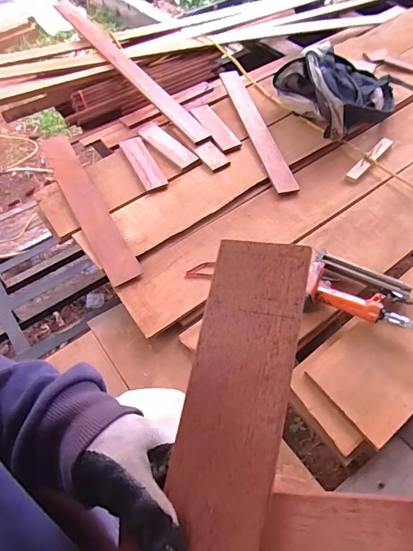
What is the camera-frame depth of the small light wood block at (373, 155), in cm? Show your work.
Edges: (389, 139), (348, 180)
Real size across the line of sight ≈ 16.7 cm
Size in pixels = √((389 − 348)² + (180 − 139)²) = 58 px
Focal length ≈ 400 px
Depth = focal length × real size ÷ size in pixels = 400 × 16.7 ÷ 58 = 115.2 cm
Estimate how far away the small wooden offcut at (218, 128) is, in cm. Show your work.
Edges: (196, 107), (234, 149)
Real size across the line of sight ≈ 17.5 cm
Size in pixels = √((234 − 196)² + (149 − 107)²) = 57 px
Depth = focal length × real size ÷ size in pixels = 400 × 17.5 ÷ 57 = 122.8 cm
